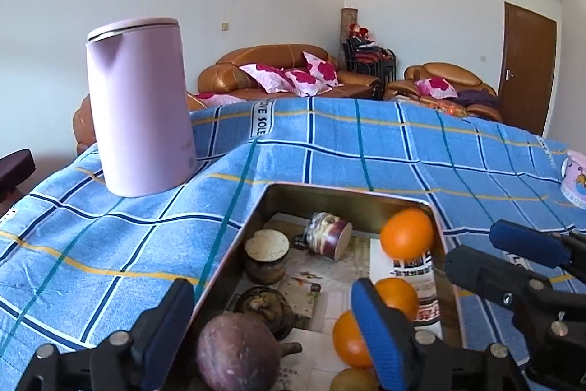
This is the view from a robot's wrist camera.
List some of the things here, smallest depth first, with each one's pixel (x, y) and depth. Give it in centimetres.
- orange fruit: [348, 342], 13.6 cm
- orange fruit: [396, 293], 15.9 cm
- dark brown mushroom: [269, 305], 16.3 cm
- orange fruit: [409, 233], 19.4 cm
- pink electric kettle: [142, 124], 28.2 cm
- pink floral pillow: [210, 100], 136.7 cm
- brown leather sofa: [83, 126], 139.7 cm
- pink floral pillow: [272, 80], 211.4 cm
- brown leather sofa: [225, 76], 216.0 cm
- pink floral pillow: [305, 84], 232.5 cm
- pink floral pillow: [437, 88], 263.4 cm
- brown leather sofa: [461, 78], 270.1 cm
- pink floral pillow: [320, 69], 274.8 cm

